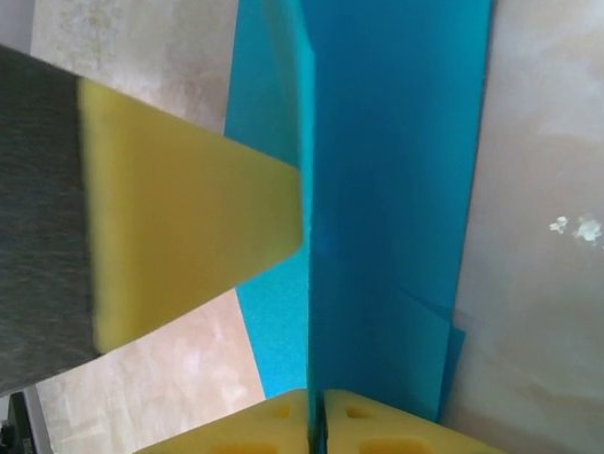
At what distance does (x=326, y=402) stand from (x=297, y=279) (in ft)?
0.119

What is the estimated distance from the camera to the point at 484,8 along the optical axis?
0.076m

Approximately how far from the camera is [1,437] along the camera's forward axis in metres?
0.393

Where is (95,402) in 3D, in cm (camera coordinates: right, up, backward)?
(-11.5, -9.8, -25.0)

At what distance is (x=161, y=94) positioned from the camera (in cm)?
20.0

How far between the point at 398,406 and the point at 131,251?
5.7 cm

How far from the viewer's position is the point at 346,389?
0.089 metres

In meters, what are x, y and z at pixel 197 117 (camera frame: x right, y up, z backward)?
(-0.039, 0.041, -0.170)

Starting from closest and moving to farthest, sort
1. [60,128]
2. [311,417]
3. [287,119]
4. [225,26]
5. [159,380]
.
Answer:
1. [60,128]
2. [311,417]
3. [287,119]
4. [225,26]
5. [159,380]

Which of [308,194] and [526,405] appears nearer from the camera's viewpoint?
[526,405]

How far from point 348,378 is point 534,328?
36 millimetres

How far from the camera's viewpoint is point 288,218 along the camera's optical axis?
0.284 ft

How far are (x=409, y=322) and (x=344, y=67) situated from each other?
5.0 centimetres

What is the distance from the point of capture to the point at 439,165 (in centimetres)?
7.8

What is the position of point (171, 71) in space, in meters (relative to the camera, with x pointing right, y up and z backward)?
(-0.055, 0.065, -0.192)

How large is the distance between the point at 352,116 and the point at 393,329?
0.135ft

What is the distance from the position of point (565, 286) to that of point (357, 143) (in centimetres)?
4.3

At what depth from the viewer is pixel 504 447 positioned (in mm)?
72

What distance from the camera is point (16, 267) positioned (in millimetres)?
50

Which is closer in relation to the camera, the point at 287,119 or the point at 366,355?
the point at 366,355

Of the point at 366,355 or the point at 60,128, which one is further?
the point at 366,355

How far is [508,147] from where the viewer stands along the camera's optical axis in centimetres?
7.6

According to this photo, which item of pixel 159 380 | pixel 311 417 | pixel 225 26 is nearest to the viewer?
pixel 311 417
